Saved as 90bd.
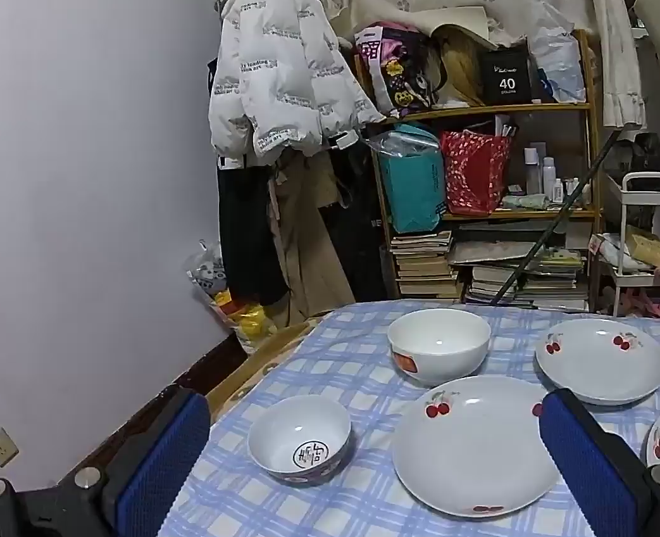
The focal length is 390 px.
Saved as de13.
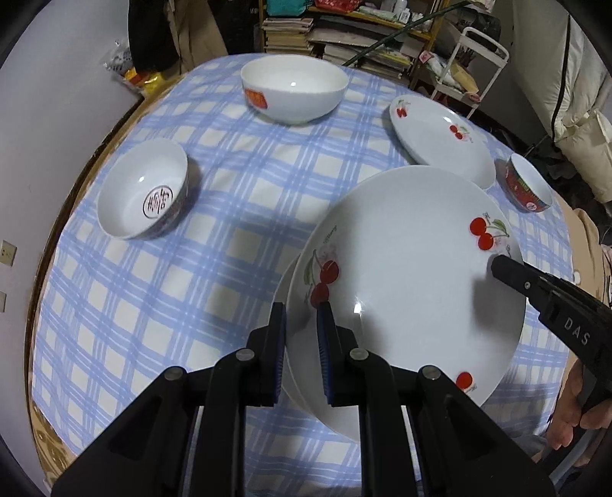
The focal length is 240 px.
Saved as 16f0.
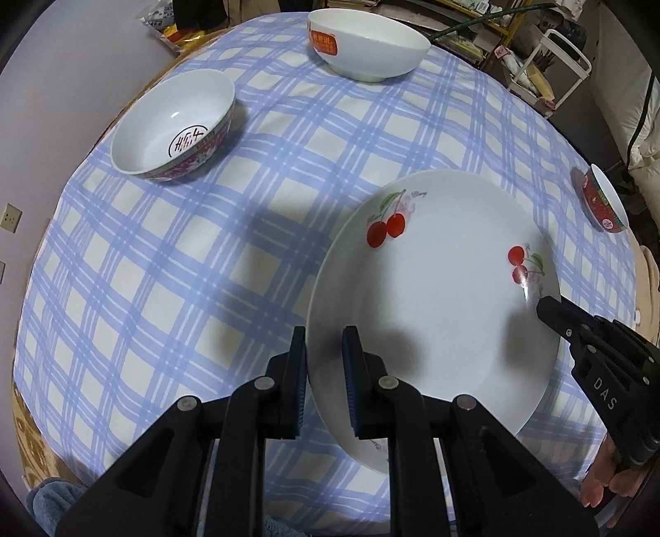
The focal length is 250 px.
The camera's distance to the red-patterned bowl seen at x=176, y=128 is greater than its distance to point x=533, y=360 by 0.05 m.
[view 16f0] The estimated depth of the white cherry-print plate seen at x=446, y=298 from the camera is 0.15 m.
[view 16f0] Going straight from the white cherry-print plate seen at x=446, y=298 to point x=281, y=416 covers 0.12 m.
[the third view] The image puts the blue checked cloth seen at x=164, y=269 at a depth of 0.16 m.
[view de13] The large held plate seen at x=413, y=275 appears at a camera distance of 0.15 m.
